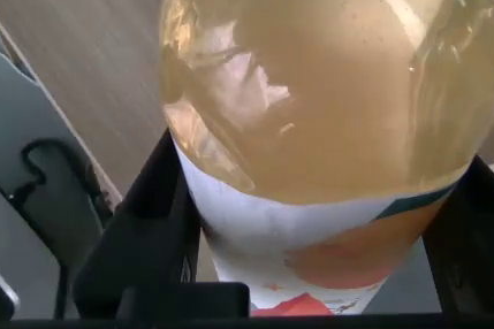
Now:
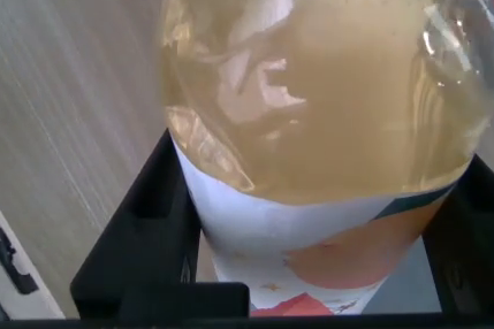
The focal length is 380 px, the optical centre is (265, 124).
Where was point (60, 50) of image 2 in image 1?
[155, 55]
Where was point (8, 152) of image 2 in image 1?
[125, 149]
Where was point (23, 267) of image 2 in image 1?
hidden
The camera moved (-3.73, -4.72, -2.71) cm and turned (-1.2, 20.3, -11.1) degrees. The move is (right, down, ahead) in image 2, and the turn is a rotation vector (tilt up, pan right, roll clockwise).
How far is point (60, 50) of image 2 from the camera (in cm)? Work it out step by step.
Same point in image 1: (155, 55)
Lens distortion: small
With the camera's turn undone = (155, 55) rotated by (1.2, -20.3, 11.1) degrees = (5, -5)
Shift in x = 5 − 60 = -55 px
Pixels from centre = 5 − 265 = -260 px
Depth = (focal length × move right − pixels from centre × move ahead) ÷ shift = (380 × (-3.73) − (-260) × (-2.71)) ÷ (-55) = (-1417.4 − 704.6) ÷ (-55) = -2122 ÷ (-55) = 38.6 cm
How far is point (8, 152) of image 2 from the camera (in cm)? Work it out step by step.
Same point in image 1: (125, 149)
Lens distortion: small
With the camera's turn undone = (125, 149) rotated by (1.2, -20.3, 11.1) degrees = (-61, 97)
Shift in x = -61 − 8 = -69 px
Pixels from centre = -61 − 265 = -326 px
Depth = (focal length × move right − pixels from centre × move ahead) ÷ shift = (380 × (-3.73) − (-326) × (-2.71)) ÷ (-69) = (-1417.4 − 883.46) ÷ (-69) = -2300.86 ÷ (-69) = 33.3 cm
